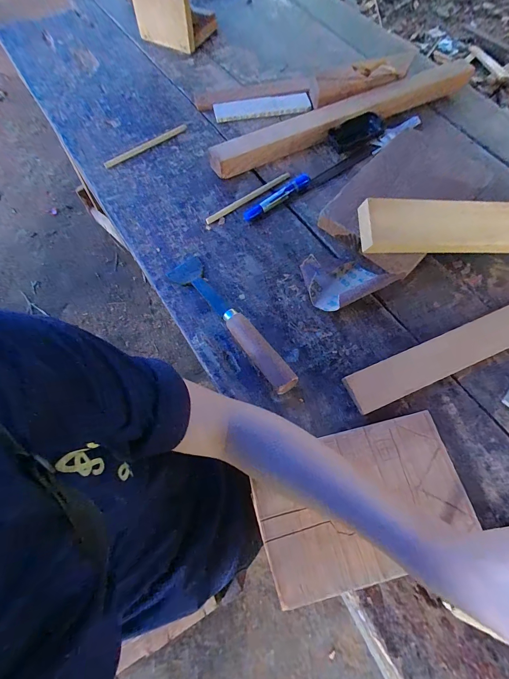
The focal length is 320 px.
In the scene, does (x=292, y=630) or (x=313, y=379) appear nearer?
(x=313, y=379)

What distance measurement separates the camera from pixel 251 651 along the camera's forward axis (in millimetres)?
849

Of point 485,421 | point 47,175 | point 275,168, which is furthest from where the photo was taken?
point 47,175

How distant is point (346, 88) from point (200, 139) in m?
0.303

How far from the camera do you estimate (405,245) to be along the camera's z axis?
1.447 ft

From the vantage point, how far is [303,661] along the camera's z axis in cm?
84.1

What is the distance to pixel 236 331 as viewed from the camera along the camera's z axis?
0.448 metres

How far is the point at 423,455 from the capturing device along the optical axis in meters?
0.379

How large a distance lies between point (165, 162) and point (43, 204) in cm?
132.1

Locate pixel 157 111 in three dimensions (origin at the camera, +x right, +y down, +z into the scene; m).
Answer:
(-0.208, -0.489, 0.692)

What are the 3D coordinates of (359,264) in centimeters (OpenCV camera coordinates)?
(16.3, -11.7, 50.3)

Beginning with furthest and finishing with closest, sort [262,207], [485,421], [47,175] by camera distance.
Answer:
1. [47,175]
2. [262,207]
3. [485,421]

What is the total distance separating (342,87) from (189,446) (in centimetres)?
71.7

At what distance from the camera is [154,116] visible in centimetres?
69.1

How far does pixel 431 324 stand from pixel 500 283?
0.134 meters

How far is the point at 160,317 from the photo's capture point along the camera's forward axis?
1323 millimetres

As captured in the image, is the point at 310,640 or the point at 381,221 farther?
the point at 310,640

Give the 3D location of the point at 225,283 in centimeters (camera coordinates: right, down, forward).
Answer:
(-4.5, -8.7, 50.7)

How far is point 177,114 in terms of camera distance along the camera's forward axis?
2.229ft

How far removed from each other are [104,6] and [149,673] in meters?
1.834

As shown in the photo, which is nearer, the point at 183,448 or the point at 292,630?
the point at 183,448

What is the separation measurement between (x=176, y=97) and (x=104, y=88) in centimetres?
19.3

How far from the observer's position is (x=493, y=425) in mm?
407
